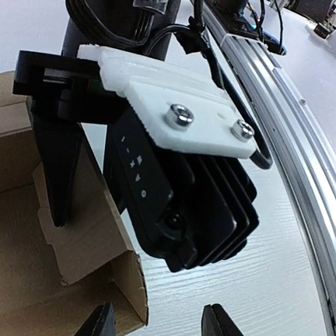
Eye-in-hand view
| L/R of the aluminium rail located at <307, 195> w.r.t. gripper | Right |
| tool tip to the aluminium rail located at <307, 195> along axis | 18.9 cm |
